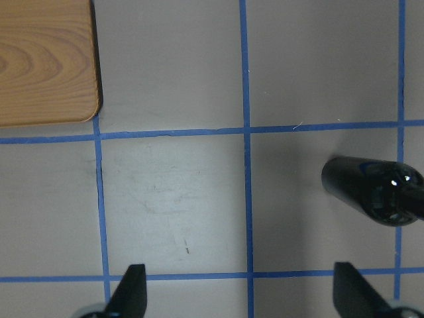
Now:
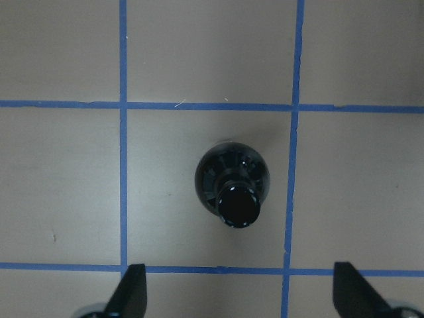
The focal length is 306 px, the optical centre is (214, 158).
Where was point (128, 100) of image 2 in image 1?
[251, 125]
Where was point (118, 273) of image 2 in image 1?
[245, 279]
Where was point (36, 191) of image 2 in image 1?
[171, 209]
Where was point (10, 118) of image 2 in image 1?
[147, 147]
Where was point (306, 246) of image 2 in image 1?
[415, 247]
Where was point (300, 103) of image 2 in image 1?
[405, 119]
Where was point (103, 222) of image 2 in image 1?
[231, 235]
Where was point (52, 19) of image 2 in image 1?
[183, 59]
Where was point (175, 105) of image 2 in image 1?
[293, 127]
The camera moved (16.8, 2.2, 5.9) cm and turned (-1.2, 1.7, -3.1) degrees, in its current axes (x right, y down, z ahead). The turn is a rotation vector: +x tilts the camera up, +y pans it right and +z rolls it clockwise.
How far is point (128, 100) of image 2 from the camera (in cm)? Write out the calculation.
In image 1: (251, 125)
Lens distortion: small
With the camera's turn undone = (251, 125) rotated by (1.2, -1.7, 3.1) degrees = (244, 120)
Shift in x = 244 - 128 = 116 px
Pixels from centre = 244 - 214 = 30 px
Depth = (focal length * move right - pixels from centre * move ahead) / shift = (306 * 16.8 - 30 * 5.9) / 116 = (5140.8 - 177) / 116 = 4963.8 / 116 = 42.8 cm
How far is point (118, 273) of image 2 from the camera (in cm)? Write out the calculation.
In image 1: (245, 279)
Lens distortion: small
With the camera's turn undone = (245, 279) rotated by (1.2, -1.7, 3.1) degrees = (229, 273)
Shift in x = 229 - 118 = 111 px
Pixels from centre = 229 - 214 = 15 px
Depth = (focal length * move right - pixels from centre * move ahead) / shift = (306 * 16.8 - 15 * 5.9) / 111 = (5140.8 - 88.5) / 111 = 5052.3 / 111 = 45.5 cm
